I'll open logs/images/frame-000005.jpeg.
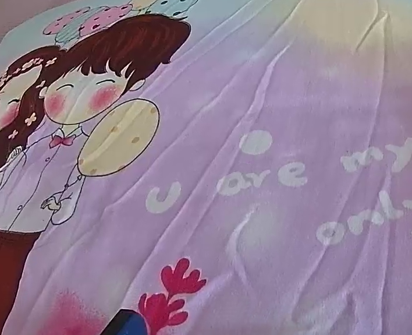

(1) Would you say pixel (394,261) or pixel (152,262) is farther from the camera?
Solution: pixel (152,262)
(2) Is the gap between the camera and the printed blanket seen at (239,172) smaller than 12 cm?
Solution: no
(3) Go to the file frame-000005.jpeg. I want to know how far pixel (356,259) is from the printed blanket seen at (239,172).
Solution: 7.9 cm
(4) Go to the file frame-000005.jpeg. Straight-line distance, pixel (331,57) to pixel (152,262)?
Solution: 17.7 cm
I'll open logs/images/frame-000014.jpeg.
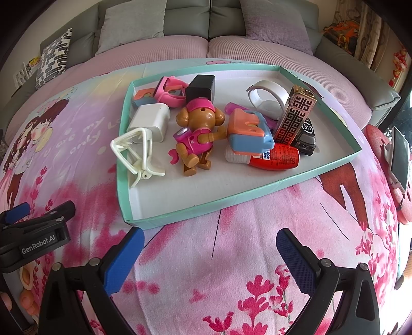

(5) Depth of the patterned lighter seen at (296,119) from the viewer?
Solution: 11.9 cm
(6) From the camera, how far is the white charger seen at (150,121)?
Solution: 15.2 cm
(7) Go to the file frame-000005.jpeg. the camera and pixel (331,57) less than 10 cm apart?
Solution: no
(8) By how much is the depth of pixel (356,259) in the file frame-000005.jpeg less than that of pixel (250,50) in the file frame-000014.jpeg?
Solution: 23.5 cm
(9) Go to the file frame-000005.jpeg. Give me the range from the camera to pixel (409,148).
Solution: 17.2 cm
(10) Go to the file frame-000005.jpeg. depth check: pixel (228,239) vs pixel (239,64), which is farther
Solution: pixel (239,64)
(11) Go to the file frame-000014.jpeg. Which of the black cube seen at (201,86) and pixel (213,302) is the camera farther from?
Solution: the black cube seen at (201,86)
